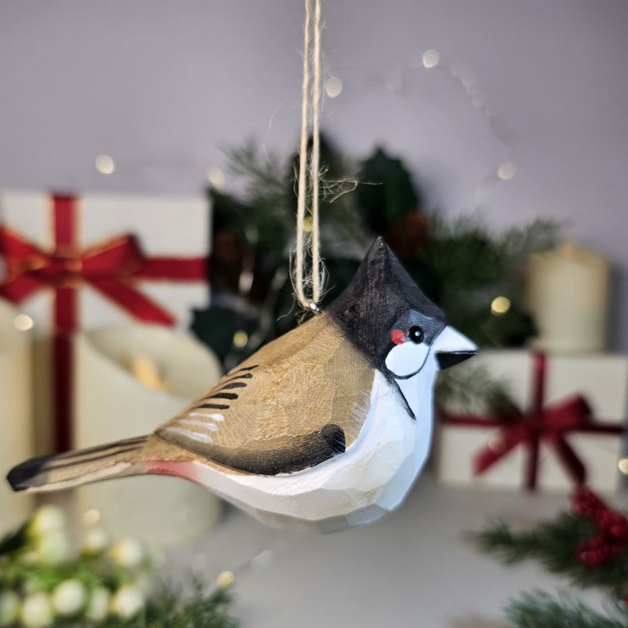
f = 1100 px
Measured point to point, the artificial evergreen garland at pixel (344, 240) and the gift box with red ribbon at pixel (96, 277) are 111 mm apart.
The estimate for the length of the carved bird figurine is 133 mm.
Between the flameless candle at pixel (138, 407) and the carved bird figurine, the nearer to the camera turns out to be the carved bird figurine.
Measured along its longest side, the flameless candle at pixel (138, 407) is about 85 mm.
